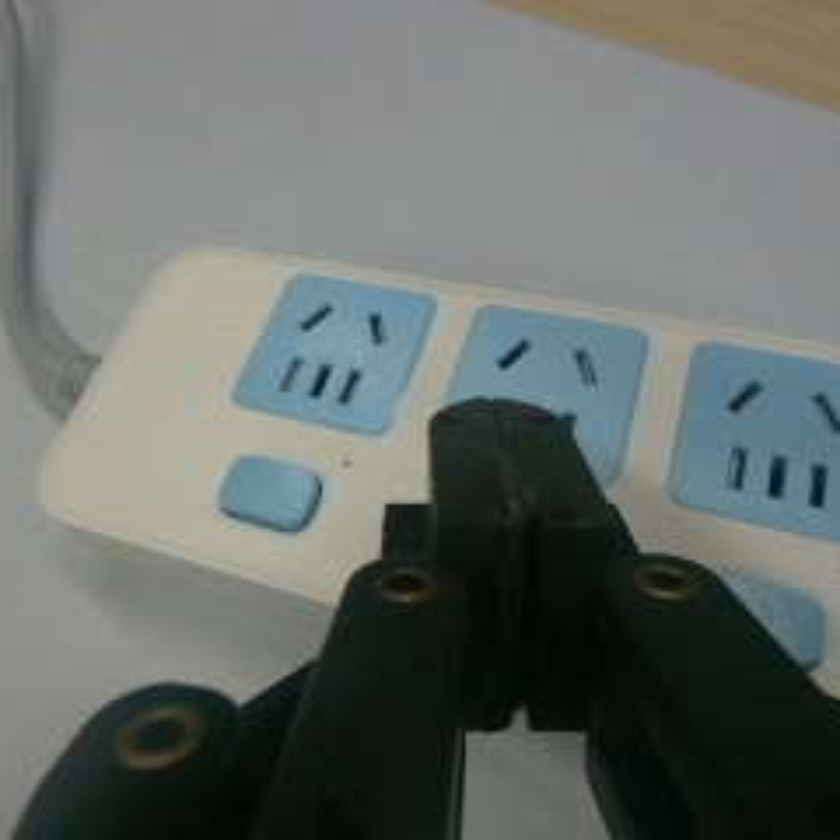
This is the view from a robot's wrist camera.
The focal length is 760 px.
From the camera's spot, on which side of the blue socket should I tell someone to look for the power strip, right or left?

Left

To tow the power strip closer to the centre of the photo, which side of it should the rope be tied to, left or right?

Right

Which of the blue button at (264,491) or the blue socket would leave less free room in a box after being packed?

The blue socket

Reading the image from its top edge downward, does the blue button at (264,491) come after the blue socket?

Yes

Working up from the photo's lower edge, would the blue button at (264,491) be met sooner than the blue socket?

Yes

